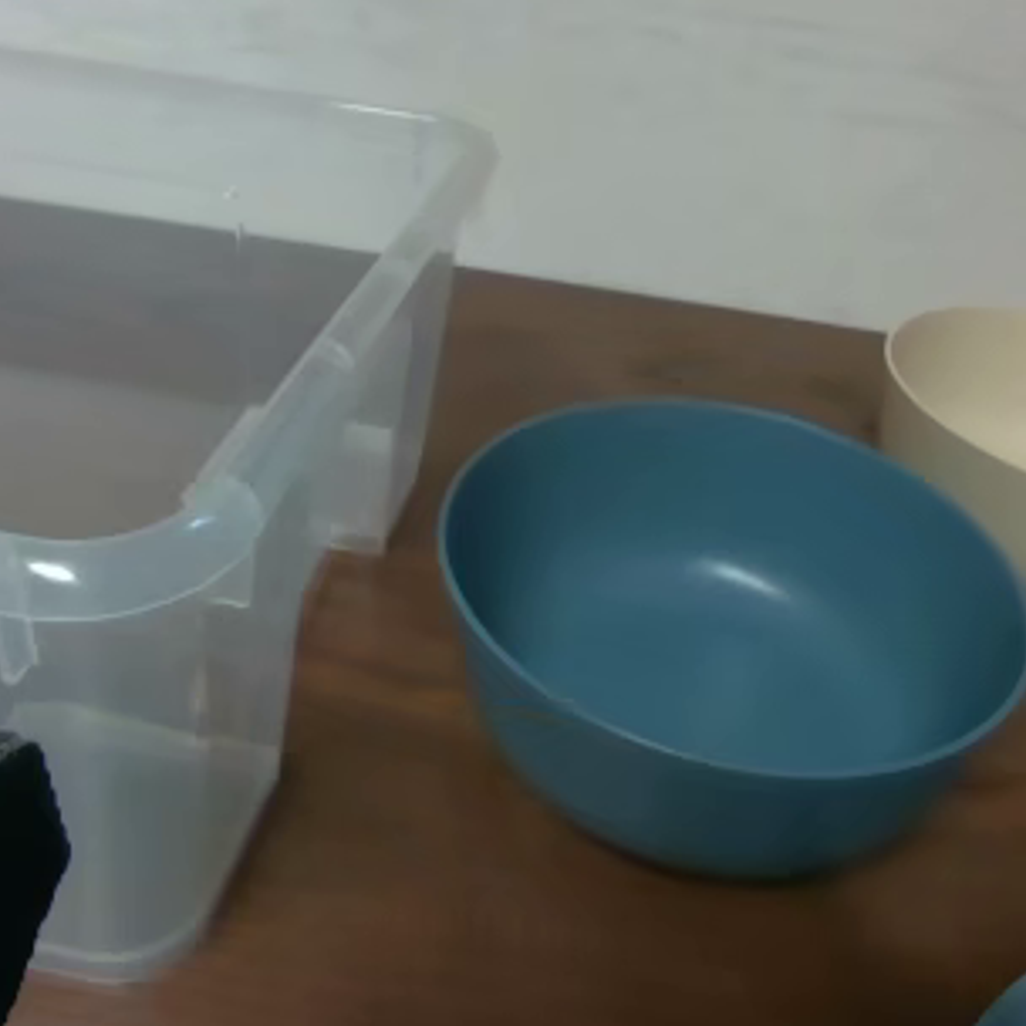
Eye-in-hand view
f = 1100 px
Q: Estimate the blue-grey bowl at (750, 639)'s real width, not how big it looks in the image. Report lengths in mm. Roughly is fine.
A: 162 millimeters
